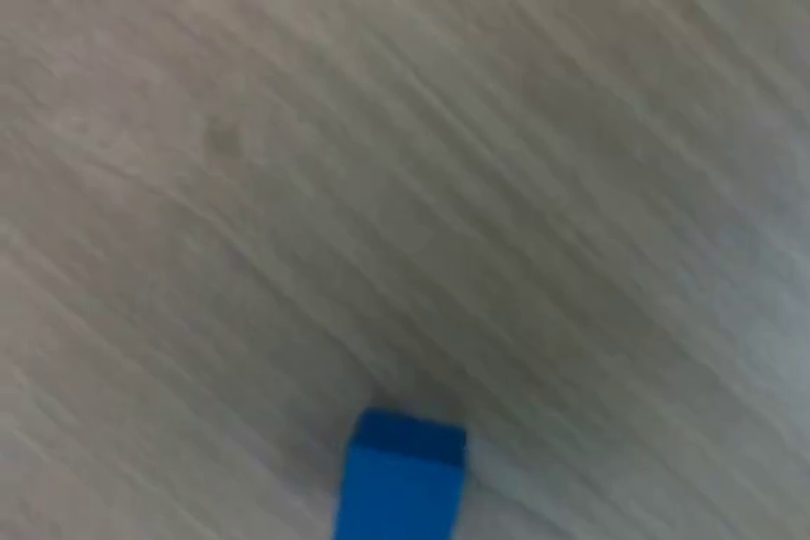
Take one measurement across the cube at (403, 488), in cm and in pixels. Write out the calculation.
Real size ≈ 2.5 cm
Endpoints: (343, 477), (458, 499)
Apparent size = √((458 − 343)² + (499 − 477)²) = 117 px
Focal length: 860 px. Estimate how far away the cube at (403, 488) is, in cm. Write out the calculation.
Depth = focal length × real size ÷ apparent size = 860 × 2.5 ÷ 117 = 18.4 cm
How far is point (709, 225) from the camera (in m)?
0.19
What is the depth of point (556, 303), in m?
0.20
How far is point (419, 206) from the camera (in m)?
0.19
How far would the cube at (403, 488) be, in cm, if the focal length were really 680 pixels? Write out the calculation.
Depth = focal length × real size ÷ apparent size = 680 × 2.5 ÷ 117 = 14.5 cm
